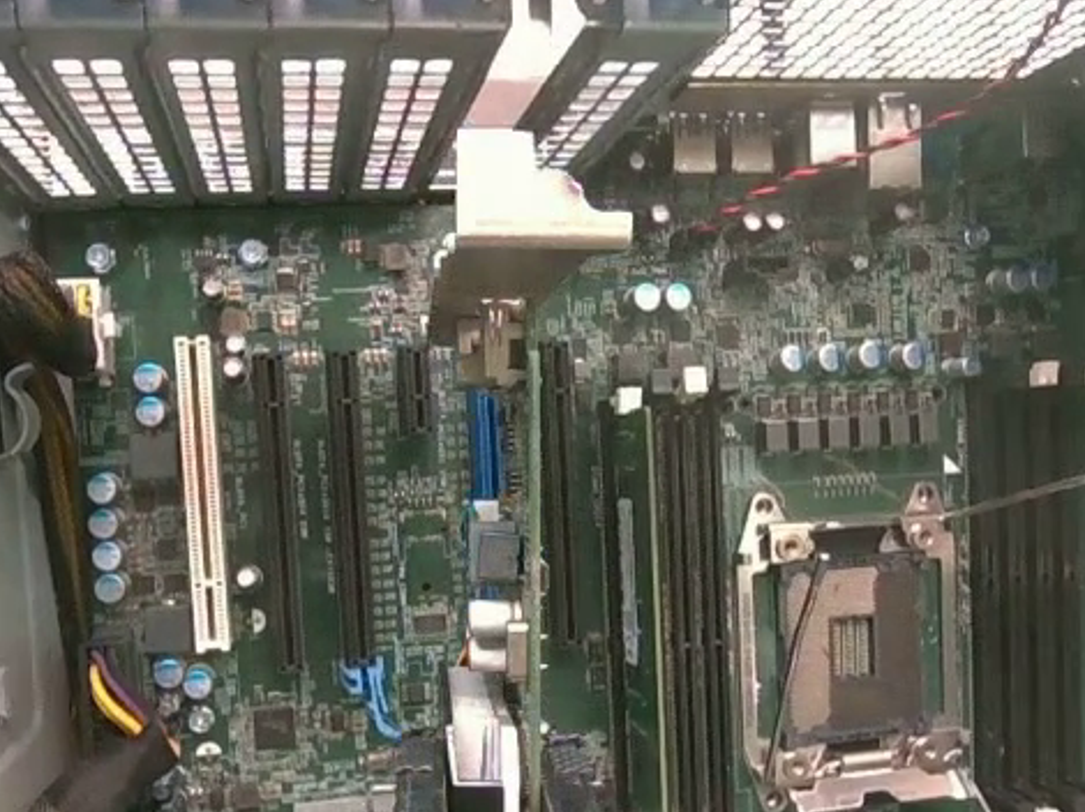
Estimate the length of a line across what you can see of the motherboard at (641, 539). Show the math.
True size ~ 30.7 cm
Edge pixels: (92, 551), (1073, 531)
Size in the image = sqrt((1073 - 92)**2 + (551 - 531)**2) = 981 px
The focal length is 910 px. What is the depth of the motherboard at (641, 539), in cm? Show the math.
Distance from the camera = focal length * true size / size in the image = 910 * 30.7 / 981 = 28.5 cm
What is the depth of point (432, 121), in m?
0.201
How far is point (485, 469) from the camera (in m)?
0.264
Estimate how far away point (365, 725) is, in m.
0.268
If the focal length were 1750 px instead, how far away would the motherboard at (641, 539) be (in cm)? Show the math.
Distance from the camera = focal length * true size / size in the image = 1750 * 30.7 / 981 = 54.8 cm
